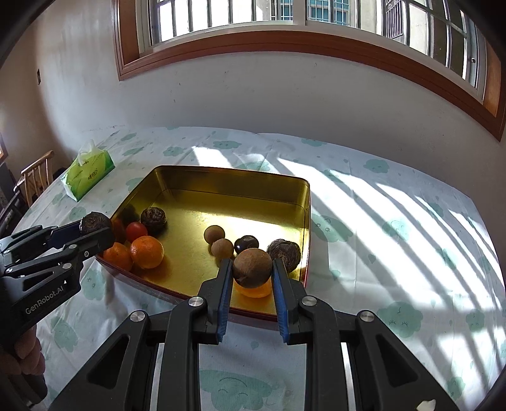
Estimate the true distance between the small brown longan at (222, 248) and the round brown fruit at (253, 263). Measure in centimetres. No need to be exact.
11 cm
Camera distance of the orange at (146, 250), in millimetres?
191 mm
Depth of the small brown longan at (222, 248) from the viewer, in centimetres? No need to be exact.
21 cm
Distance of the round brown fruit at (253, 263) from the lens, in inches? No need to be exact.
4 in
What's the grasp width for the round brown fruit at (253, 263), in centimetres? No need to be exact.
2 cm
